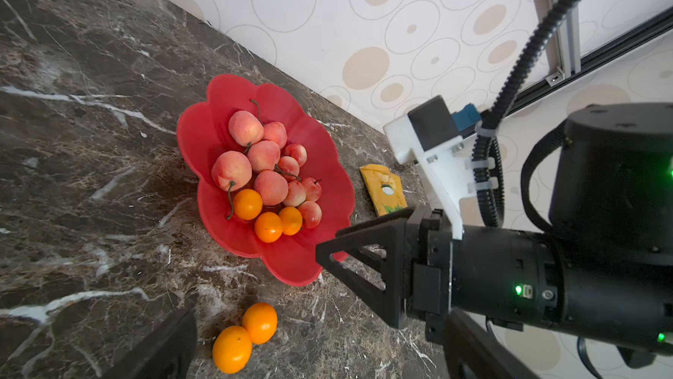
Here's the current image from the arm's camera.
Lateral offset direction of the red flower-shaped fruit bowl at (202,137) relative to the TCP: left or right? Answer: Left
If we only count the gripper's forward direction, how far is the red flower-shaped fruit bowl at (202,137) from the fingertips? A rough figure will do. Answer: 20cm
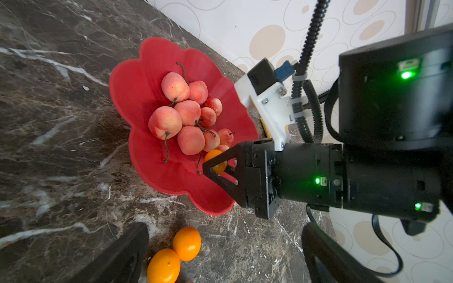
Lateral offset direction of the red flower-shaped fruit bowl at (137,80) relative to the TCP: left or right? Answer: Left
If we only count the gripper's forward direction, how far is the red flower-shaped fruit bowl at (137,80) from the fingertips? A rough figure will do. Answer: 15cm
